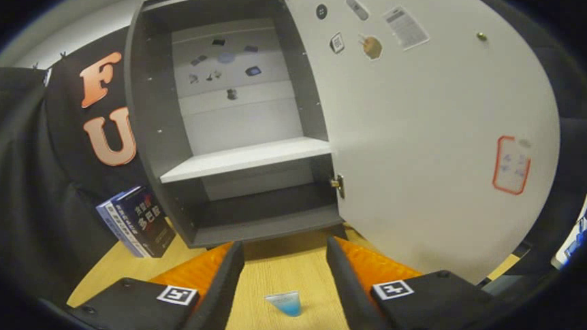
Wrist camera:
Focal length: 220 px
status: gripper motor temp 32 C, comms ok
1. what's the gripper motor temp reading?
The gripper motor temp is 32 C.
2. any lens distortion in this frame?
Yes, it has strong fisheye distortion, with straight edges bowing and dark corners.
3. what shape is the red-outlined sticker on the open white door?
It's roughly a rectangle with rounded corners.
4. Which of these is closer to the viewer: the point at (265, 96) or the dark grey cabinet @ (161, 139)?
The nearer one is the dark grey cabinet @ (161, 139).
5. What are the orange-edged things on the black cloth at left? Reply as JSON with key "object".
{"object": "letters F and U"}
